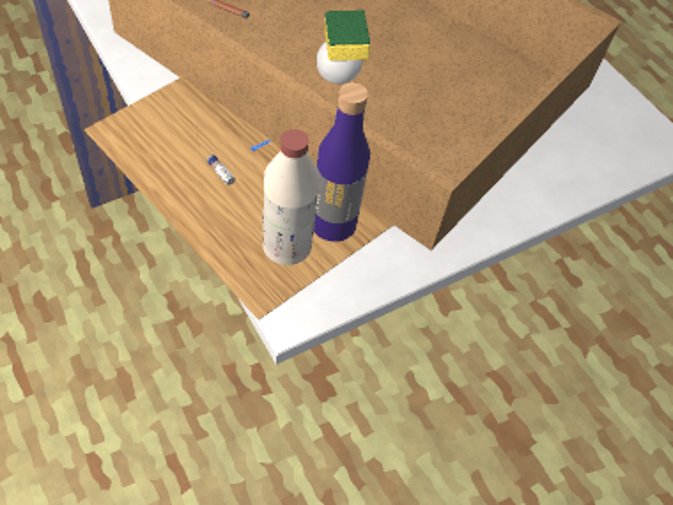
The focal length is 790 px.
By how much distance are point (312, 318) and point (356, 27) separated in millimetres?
415

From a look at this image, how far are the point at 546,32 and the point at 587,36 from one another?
0.202 feet

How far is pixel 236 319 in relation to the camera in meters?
1.98

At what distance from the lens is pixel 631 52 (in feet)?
8.76

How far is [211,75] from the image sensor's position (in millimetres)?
1090

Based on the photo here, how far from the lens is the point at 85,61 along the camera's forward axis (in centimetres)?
173.7

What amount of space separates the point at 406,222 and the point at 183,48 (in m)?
0.40

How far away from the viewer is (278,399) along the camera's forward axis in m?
1.87

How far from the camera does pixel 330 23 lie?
3.582ft

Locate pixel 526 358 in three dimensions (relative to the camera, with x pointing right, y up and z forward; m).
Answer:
(0.468, -0.265, 1.996)

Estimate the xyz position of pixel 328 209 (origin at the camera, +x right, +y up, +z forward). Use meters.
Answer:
(-0.010, 0.051, 0.955)

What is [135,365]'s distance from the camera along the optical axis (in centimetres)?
187.9

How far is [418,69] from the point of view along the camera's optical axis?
3.922 feet
